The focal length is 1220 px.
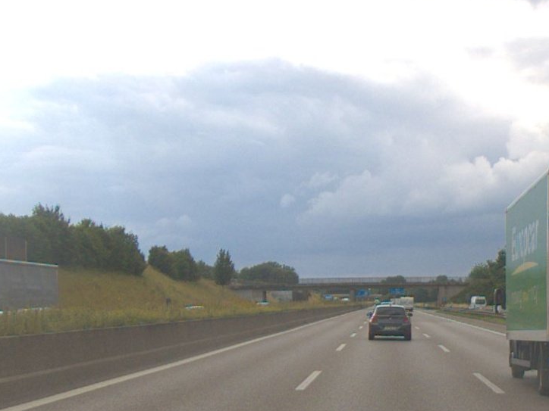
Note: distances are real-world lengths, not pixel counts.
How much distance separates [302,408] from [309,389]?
3.60m

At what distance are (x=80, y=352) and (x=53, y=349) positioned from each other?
1713mm

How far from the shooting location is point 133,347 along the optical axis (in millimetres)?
28797

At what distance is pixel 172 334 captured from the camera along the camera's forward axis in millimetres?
34086

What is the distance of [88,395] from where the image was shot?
19785 mm

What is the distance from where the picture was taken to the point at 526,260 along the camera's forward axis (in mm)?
20793

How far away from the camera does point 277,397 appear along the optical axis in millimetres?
19108

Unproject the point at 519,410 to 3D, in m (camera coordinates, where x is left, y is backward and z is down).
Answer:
(-3.46, -16.98, 2.76)

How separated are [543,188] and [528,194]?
6.02ft

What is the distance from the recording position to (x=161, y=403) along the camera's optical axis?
1834cm

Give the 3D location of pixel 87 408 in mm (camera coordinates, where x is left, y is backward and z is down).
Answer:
(2651, -17706, 2769)

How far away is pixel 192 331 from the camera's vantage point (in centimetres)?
3747

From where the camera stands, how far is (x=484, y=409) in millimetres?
17107

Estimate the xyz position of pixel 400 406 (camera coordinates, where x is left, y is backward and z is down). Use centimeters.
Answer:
(-183, -1758, 278)

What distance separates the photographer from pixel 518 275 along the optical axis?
22.7 metres

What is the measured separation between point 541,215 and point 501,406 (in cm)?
317
